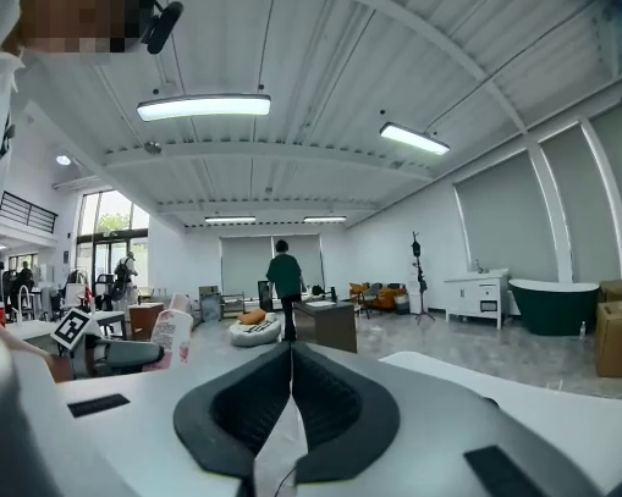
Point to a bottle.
(170, 337)
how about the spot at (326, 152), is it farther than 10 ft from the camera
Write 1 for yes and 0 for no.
0
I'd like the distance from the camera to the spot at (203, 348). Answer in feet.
Depth: 8.7 ft.
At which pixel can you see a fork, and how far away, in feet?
I can't tell, because I don't see any fork.
